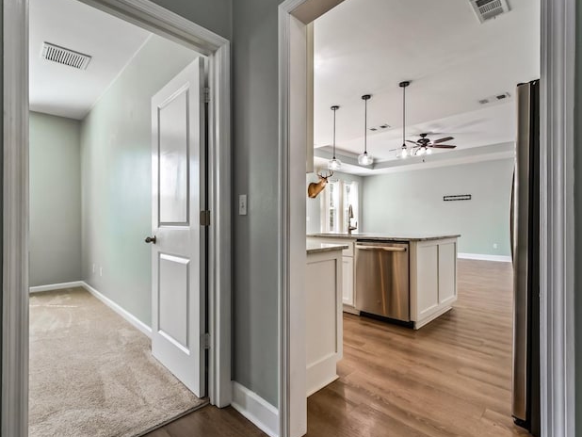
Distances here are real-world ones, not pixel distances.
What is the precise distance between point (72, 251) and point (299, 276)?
4.88 m

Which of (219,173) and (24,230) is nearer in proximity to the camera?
(24,230)

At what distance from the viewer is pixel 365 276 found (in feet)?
10.9

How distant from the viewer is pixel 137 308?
9.89 ft

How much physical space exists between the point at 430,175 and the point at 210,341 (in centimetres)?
912

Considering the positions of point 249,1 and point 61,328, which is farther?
point 61,328

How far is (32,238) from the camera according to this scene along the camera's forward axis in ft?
14.6

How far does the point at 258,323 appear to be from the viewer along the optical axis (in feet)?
5.37

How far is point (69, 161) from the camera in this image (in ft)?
15.8

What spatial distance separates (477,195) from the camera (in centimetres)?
830

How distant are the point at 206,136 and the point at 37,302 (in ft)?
12.8

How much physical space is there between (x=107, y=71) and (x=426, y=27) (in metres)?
3.40

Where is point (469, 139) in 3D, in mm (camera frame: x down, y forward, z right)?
(-1852, 6934, 4192)

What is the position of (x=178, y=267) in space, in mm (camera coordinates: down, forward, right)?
(334, 2011, -763)

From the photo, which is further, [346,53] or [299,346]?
[346,53]

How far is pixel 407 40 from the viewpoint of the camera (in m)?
2.84

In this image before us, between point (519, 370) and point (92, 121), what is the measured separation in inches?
216

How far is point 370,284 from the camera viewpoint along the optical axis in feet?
10.8

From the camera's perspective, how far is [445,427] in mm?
1586

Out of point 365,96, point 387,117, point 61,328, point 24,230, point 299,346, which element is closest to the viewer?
point 24,230

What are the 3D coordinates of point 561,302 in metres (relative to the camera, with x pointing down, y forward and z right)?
(0.22, 0.79, 0.72)

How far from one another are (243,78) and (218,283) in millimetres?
1208

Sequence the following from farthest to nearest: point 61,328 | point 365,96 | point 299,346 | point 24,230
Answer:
1. point 365,96
2. point 61,328
3. point 299,346
4. point 24,230
